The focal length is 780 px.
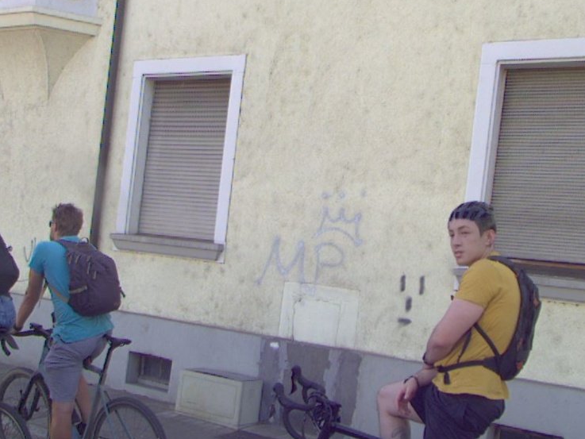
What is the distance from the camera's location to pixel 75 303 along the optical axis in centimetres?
495

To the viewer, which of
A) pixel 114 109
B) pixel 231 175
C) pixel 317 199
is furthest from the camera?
pixel 114 109

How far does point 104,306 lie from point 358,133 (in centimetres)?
344

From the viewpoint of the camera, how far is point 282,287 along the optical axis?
7747 millimetres

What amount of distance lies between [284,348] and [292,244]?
0.99 meters

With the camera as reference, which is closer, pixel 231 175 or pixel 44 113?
pixel 231 175

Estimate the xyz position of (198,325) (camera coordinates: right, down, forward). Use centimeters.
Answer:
(-100, 107, 816)

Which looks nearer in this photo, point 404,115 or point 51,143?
point 404,115

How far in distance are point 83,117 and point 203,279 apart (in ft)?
8.57

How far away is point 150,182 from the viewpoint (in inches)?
351

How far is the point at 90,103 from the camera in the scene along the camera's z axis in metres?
9.31

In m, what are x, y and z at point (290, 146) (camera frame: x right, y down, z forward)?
(-0.02, -0.69, 7.89)

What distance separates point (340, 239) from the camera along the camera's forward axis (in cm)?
748

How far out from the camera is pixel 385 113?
7.41m

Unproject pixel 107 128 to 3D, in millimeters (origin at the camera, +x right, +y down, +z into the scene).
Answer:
(-2108, -989, 8958)

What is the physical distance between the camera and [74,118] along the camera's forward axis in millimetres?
9424

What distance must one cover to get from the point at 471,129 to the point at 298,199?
179cm

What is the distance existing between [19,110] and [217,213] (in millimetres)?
3374

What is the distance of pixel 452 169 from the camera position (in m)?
7.04

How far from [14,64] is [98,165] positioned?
1902 millimetres

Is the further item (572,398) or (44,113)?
(44,113)

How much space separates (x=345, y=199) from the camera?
7.53m

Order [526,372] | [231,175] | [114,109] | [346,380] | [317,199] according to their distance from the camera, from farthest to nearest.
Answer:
1. [114,109]
2. [231,175]
3. [317,199]
4. [346,380]
5. [526,372]
